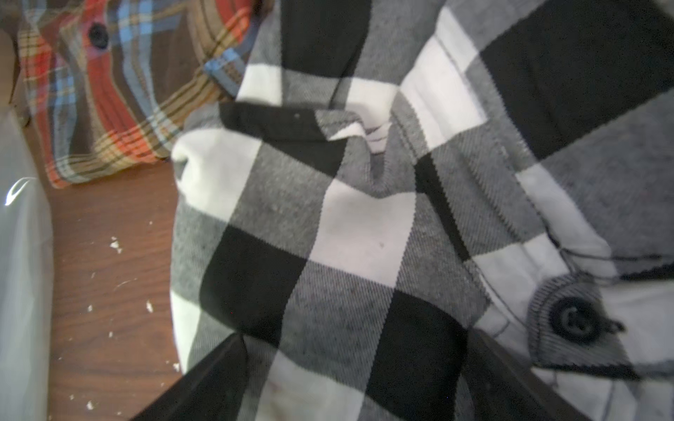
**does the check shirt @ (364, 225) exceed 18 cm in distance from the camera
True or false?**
False

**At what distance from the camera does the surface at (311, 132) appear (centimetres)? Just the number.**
10.9

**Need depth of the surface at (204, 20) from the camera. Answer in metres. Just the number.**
0.120

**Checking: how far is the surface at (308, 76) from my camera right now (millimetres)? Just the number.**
112

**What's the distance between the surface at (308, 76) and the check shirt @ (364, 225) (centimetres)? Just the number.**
7.1

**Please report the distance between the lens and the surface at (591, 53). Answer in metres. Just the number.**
0.078

